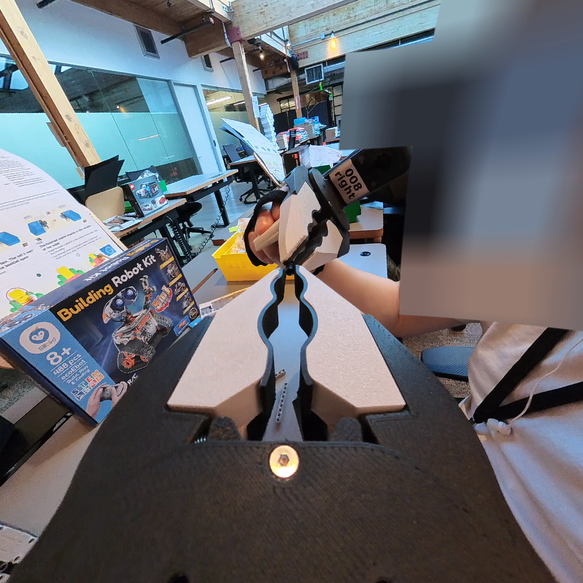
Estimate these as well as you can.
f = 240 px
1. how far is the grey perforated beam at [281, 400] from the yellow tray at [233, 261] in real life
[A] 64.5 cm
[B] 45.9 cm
[B]
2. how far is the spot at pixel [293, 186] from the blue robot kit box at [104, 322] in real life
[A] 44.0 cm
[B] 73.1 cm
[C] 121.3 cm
[A]
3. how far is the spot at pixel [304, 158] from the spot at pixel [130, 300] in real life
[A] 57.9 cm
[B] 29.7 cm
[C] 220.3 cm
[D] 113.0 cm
[D]
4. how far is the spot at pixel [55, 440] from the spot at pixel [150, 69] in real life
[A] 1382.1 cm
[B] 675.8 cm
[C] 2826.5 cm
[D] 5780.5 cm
[B]
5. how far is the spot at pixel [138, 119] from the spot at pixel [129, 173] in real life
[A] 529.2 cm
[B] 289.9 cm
[B]
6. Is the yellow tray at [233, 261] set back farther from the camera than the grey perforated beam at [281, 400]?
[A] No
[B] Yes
[B]
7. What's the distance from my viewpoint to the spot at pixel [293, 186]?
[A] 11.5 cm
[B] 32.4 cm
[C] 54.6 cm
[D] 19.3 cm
[D]
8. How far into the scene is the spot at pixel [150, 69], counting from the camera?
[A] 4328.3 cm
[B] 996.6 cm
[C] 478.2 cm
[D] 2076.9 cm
[C]
